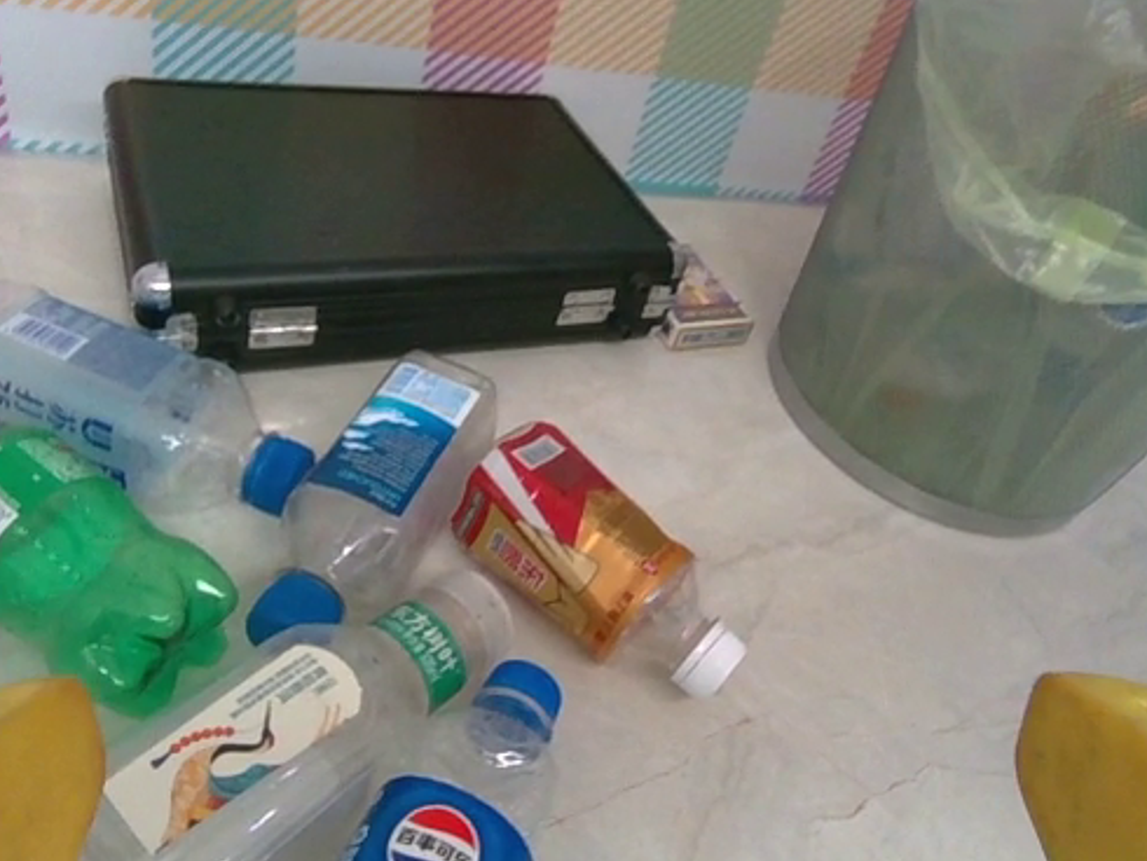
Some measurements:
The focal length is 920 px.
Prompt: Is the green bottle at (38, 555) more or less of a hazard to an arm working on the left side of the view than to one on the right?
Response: more

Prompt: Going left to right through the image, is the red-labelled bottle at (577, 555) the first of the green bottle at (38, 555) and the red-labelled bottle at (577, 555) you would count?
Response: no

